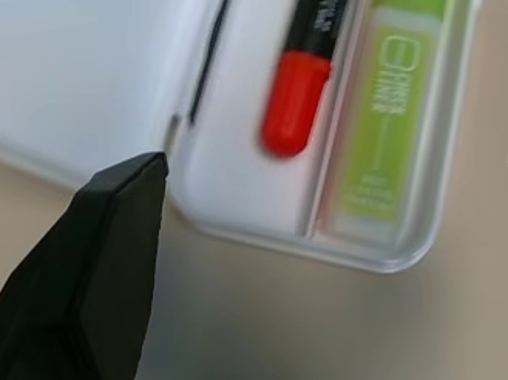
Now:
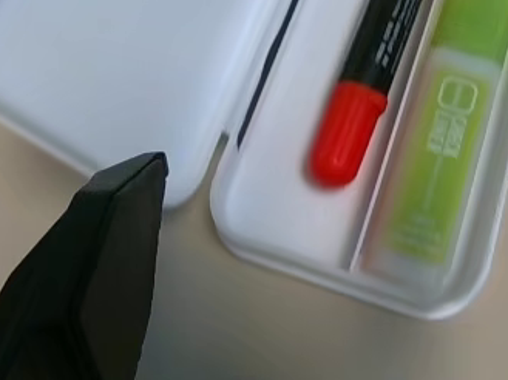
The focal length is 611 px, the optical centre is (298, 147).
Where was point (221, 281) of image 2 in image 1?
[186, 257]
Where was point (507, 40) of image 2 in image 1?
out of view
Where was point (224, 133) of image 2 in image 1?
[175, 115]
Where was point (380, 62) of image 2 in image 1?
[322, 28]
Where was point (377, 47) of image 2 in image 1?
[317, 13]
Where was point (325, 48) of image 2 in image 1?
[268, 18]
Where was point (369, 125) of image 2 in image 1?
[316, 93]
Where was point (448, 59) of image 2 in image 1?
[389, 18]
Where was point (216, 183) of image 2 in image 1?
[173, 163]
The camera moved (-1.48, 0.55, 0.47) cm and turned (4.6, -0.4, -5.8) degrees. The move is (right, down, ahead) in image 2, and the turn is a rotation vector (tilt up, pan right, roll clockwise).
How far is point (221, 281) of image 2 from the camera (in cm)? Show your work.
Match in image 1: (186, 257)
Lens distortion: small
Corrected for the turn = (186, 257) rotated by (-4.6, 0.4, 5.8) degrees = (175, 296)
Disparity in x = 175 − 221 = -46 px
Pixels from centre = 175 − 298 = -123 px
Depth = (focal length × move right − pixels from centre × move ahead) ÷ disparity = (611 × (-1.48) − (-123) × 0.47) ÷ (-46) = (-904.28 − (-57.81)) ÷ (-46) = -846.47 ÷ (-46) = 18.4 cm
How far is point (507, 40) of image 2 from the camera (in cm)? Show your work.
Match in image 1: out of view, so can't triangulate
Depth by eye ≈ 21.1 cm
